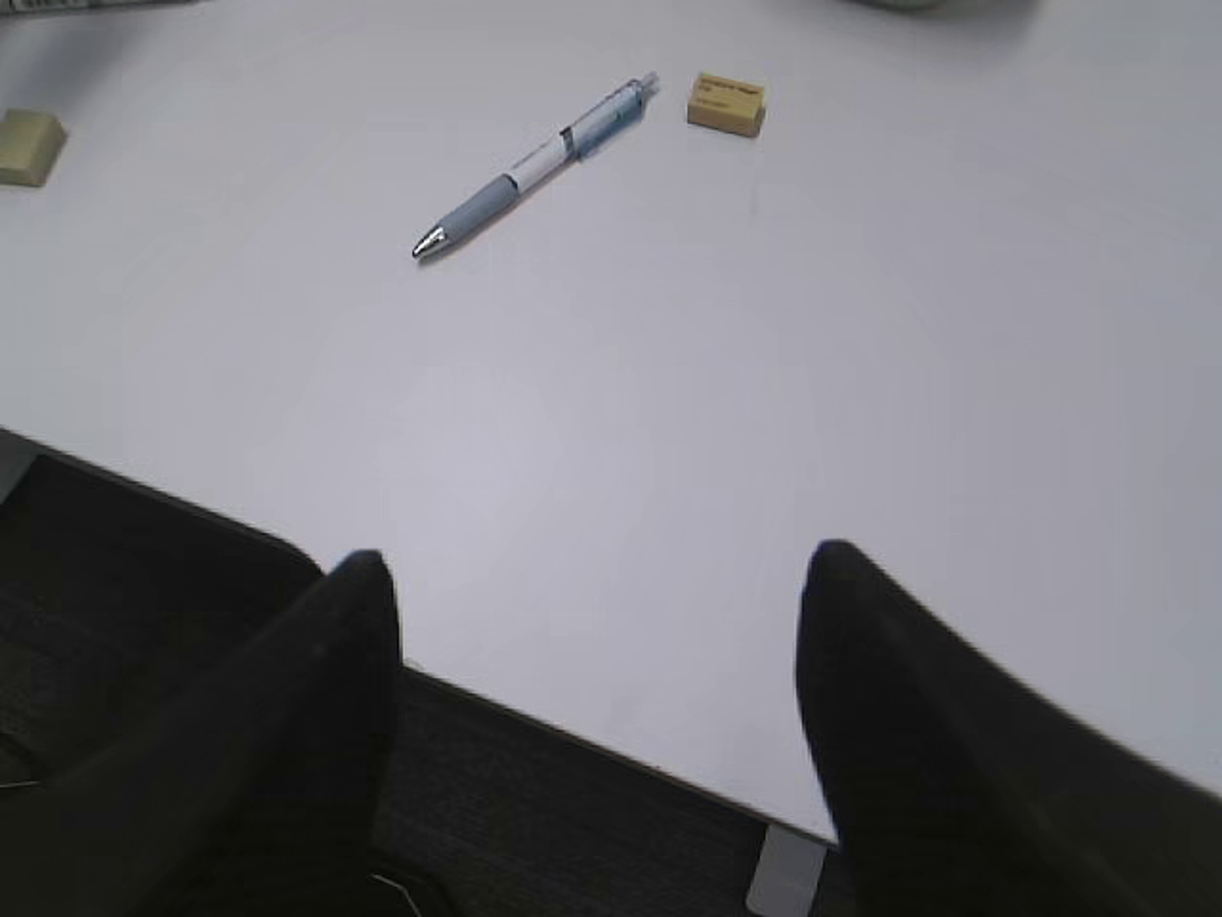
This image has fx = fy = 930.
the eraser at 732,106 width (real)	0.02 m
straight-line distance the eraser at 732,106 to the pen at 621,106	0.05 m
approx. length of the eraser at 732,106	0.03 m
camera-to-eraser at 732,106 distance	0.42 m
